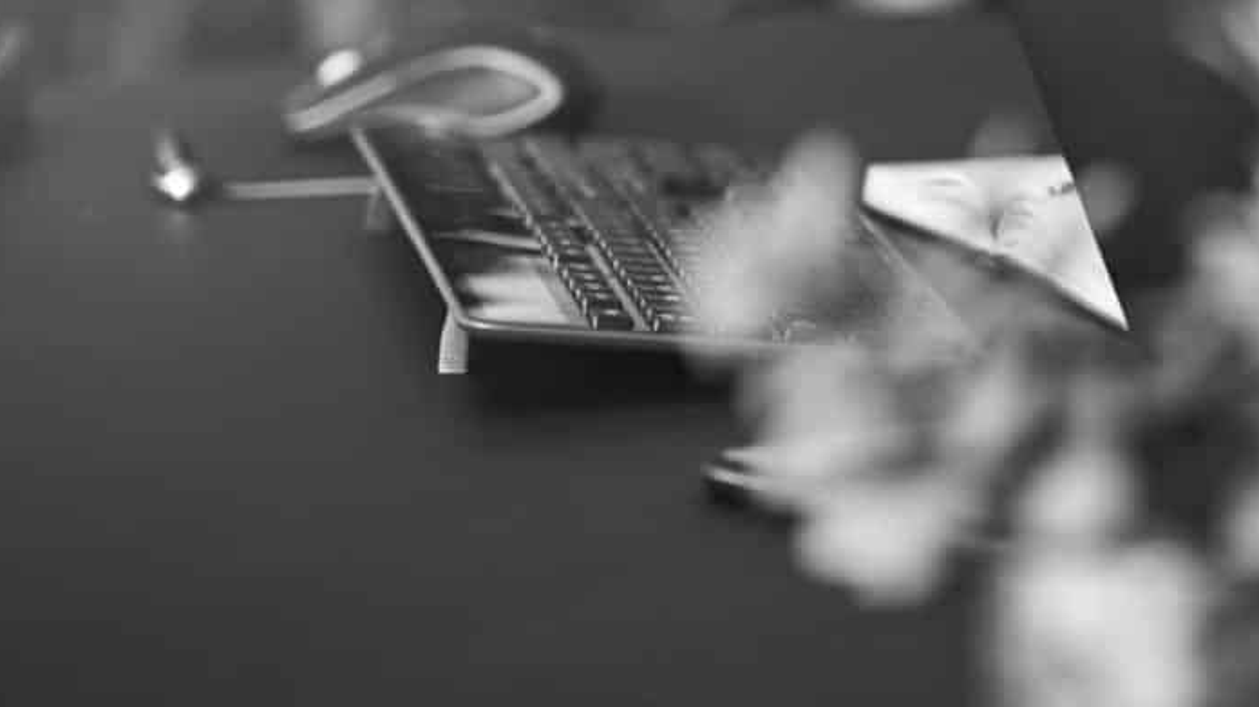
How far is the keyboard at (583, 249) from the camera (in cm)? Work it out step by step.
Opposite edges: (352, 139), (766, 168)
True span ≈ 13.0 cm
Span in the image = sqrt((766 - 352)^2 + (168 - 139)^2) = 415 px
Focal length ≈ 8550 px
Depth = focal length * true span / span in the image = 8550 * 13.0 / 415 = 267.8 cm
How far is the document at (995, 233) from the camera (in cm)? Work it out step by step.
Opposite edges: (862, 195), (1109, 268)
True span ≈ 8.1 cm
Span in the image = sqrt((1109 - 862)^2 + (268 - 195)^2) = 258 px
Depth = focal length * true span / span in the image = 8550 * 8.1 / 258 = 268.4 cm
